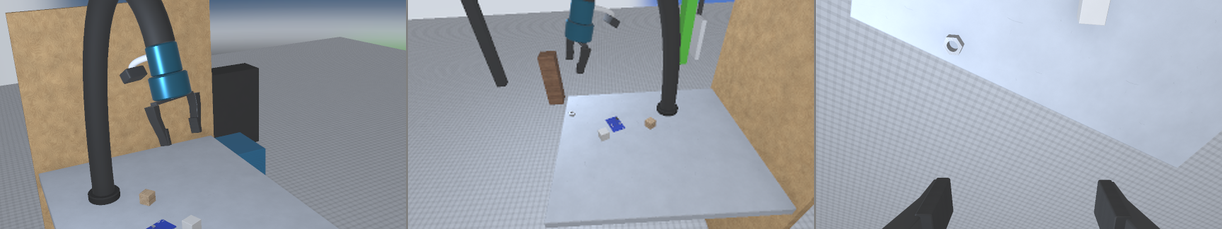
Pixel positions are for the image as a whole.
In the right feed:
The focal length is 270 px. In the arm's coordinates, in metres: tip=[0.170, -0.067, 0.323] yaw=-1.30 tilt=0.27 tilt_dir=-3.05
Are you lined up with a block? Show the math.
Block: pixel (1093, 8)
Where the gripper would land: (1035, 41)
Offset right in the picture ≈ 0.070 m
Offset up in the picture ≈ 0.055 m
Picture right, in the arm's axes = (cos(yaw), sin(yaw)) = (cos(-1.30), sin(-1.30)) = (0.267, -0.964)
Picture up, in the arm's axes = (-sin(yaw), cos(yaw)) = (0.964, 0.267)
Move = offset right * picture right + offset up * picture up = 0.070 * (0.267, -0.964) + 0.055 * (0.964, 0.267) = (0.072, -0.053) m
Goal = tip + move = (0.170, -0.067) + (0.072, -0.053) = (0.242, -0.120) m
Length of the move = sqrt(0.072^2 + (-0.053)^2) = 0.089 m
Lined up (within 0.02 m)? 0.089 >= 0.02, so no
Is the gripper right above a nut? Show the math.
Nut: pixel (951, 49)
Where the gripper would land: (1035, 41)
Offset right in the picture ≈ -0.127 m
Offset up in the picture ≈ -0.013 m
Picture right, in the arm's axes = (cos(yaw), sin(yaw)) = (cos(-1.30), sin(-1.30)) = (0.267, -0.964)
Picture up, in the arm's axes = (-sin(yaw), cos(yaw)) = (0.964, 0.267)
Move = offset right * picture right + offset up * picture up = -0.127 * (0.267, -0.964) + (-0.013) * (0.964, 0.267) = (-0.046, 0.119) m
Goal = tip + move = (0.170, -0.067) + (-0.046, 0.119) = (0.124, 0.052) m
Length of the move = sqrt((-0.046)^2 + 0.119^2) = 0.128 m
Lined up (within 0.02 m)? 0.128 >= 0.02, so no
